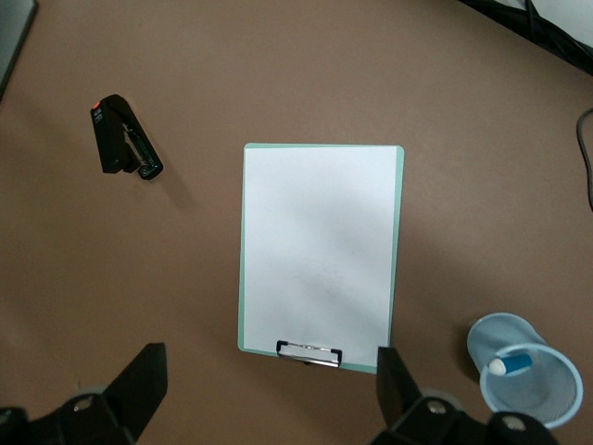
**Alignment to the clipboard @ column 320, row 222, two components please: lateral and vertical.
[a] left by 4.3 cm, up by 2.4 cm
[b] right by 4.3 cm, down by 2.4 cm
[c] left by 4.3 cm, down by 2.4 cm
[d] right by 4.3 cm, up by 2.4 cm**
[d]

**Along the approach direction, how far must the gripper still advance to reach the clipboard?
[a] 33.8 cm
[b] 19.4 cm**
[a]

**Which direction along each gripper axis, and how far, to get the fingertips on the blue marker?
[a] left by 20.8 cm, up by 9.8 cm, forward by 16.7 cm
[b] left by 20.8 cm, down by 9.8 cm, forward by 16.7 cm
[c] right by 20.8 cm, up by 9.8 cm, forward by 16.7 cm
[d] right by 20.8 cm, down by 9.8 cm, forward by 16.7 cm**
[d]

